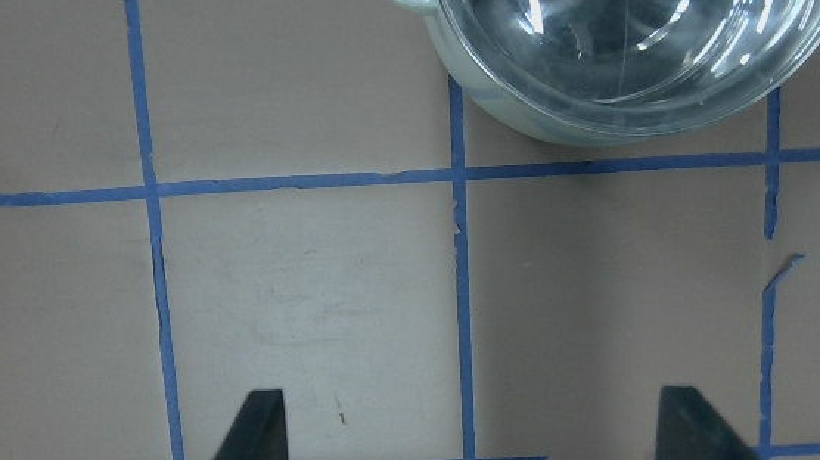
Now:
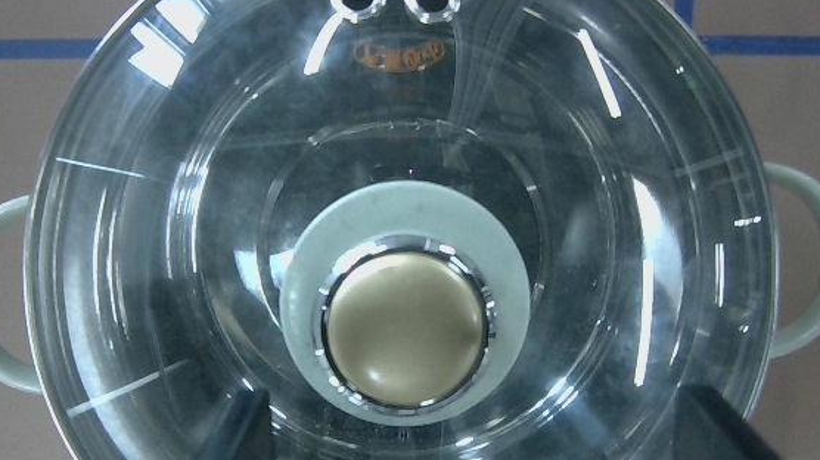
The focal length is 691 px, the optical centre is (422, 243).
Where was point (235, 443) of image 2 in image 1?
on the gripper
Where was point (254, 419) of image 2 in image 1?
on the gripper
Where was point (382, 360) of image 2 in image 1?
out of view
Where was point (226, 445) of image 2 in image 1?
on the gripper
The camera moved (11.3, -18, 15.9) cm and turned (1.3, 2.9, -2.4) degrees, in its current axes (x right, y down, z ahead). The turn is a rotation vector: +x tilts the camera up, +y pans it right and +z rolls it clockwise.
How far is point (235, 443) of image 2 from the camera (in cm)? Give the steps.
Match in image 1: it moves with the camera, so can't triangulate
Depth ≈ 12.1 cm
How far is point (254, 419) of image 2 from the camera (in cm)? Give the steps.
Match in image 1: it moves with the camera, so can't triangulate
Depth ≈ 13.1 cm
